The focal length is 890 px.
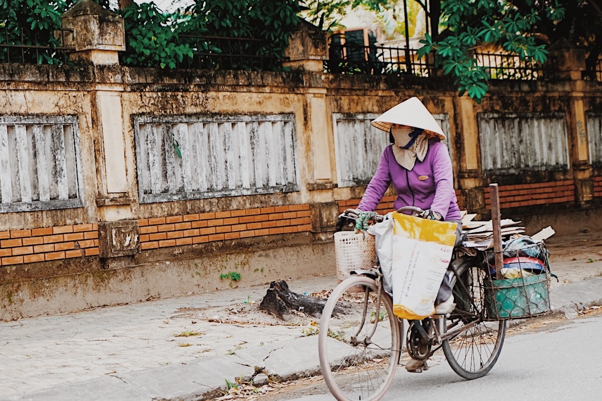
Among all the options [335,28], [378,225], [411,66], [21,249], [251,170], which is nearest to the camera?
[378,225]

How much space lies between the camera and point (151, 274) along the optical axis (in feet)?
33.9

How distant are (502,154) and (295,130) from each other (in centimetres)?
441

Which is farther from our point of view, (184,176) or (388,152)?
(184,176)

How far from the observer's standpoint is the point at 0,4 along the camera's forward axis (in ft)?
31.1

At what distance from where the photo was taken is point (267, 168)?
37.7ft

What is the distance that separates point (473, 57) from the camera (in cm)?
1279

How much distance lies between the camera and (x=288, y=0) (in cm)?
1178

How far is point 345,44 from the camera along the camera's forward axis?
1275cm

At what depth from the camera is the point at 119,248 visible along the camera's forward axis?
9989 mm

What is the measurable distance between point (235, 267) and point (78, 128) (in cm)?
265

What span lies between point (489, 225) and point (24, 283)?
17.1 ft

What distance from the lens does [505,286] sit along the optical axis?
6129 mm

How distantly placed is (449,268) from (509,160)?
29.9 feet

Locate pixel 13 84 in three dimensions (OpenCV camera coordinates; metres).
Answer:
(-3.00, -1.21, 9.25)

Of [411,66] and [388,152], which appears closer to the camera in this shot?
[388,152]

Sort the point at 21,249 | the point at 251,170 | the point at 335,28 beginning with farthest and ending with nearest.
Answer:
the point at 335,28 → the point at 251,170 → the point at 21,249

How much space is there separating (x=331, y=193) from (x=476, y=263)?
5969 mm

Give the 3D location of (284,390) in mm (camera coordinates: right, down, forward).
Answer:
(-126, 1410, 6595)

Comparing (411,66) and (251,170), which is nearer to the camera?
(251,170)

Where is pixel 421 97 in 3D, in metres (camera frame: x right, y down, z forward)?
(1.82, -1.56, 13.43)

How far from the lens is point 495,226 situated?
605cm

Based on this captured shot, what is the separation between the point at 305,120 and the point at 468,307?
6034 mm
